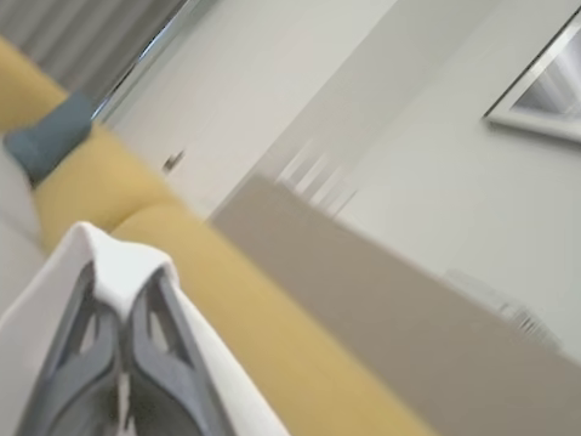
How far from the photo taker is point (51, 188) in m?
1.98

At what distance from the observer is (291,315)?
1000 mm

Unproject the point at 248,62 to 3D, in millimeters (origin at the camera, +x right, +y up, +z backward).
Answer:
(-171, 620, -2419)

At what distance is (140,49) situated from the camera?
141.00 inches

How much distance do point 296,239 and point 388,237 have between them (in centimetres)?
33.4

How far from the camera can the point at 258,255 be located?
1615 millimetres

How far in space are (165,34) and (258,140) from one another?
74.62 inches

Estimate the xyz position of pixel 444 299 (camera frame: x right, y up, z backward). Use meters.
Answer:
(0.266, -0.148, -1.182)

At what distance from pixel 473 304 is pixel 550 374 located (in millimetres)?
183

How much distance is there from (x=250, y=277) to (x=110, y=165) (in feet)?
2.92

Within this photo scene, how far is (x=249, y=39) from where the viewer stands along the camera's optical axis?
101.84 inches

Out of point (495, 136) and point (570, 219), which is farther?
point (495, 136)

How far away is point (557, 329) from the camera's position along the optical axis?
1.33m

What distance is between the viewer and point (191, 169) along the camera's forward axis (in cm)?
217.4

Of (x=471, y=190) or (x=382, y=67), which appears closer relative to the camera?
(x=471, y=190)

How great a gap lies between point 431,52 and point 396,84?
0.15 metres

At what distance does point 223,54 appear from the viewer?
2676 mm

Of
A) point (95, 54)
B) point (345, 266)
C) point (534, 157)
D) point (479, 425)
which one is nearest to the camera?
point (479, 425)

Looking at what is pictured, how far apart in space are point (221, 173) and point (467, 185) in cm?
73.3

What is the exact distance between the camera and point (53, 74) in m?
3.35

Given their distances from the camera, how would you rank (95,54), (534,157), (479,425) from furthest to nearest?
(95,54) > (534,157) > (479,425)

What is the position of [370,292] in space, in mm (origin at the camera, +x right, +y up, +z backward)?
(154, -152, -1299)

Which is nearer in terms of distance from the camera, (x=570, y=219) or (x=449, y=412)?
(x=449, y=412)
